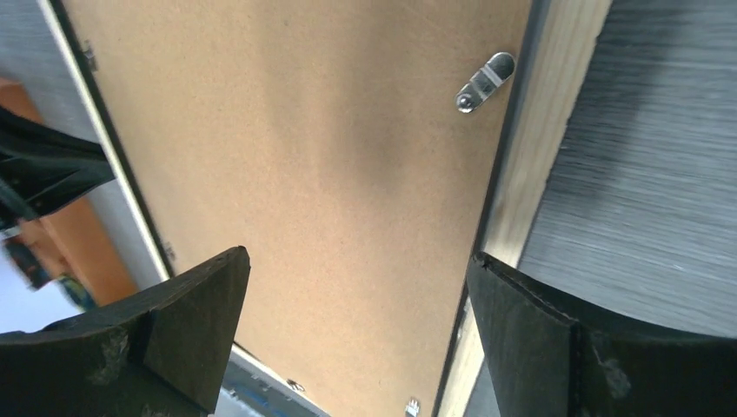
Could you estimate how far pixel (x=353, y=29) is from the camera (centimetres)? 15.7 centimetres
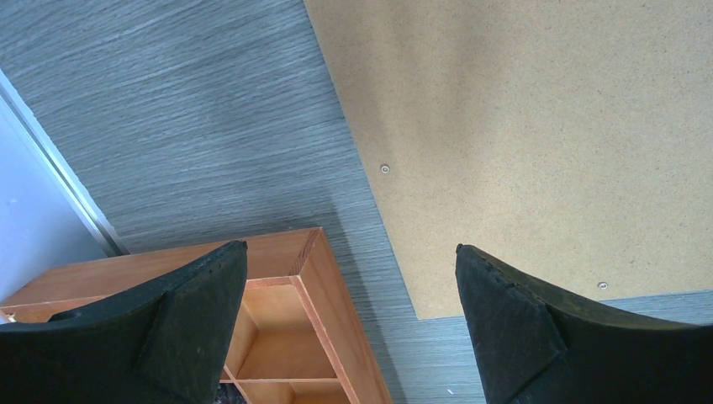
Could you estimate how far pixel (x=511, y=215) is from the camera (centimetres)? 20.9 centimetres
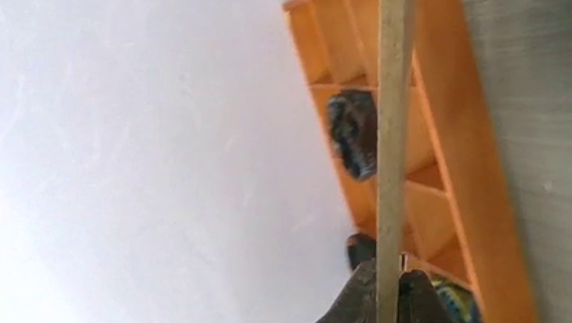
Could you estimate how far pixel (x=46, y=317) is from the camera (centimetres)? 63.6 centimetres
